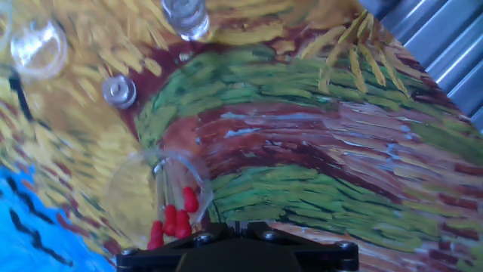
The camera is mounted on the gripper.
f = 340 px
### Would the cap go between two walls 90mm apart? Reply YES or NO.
YES.

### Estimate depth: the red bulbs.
About 294mm.

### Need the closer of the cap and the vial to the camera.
The vial sits closer.

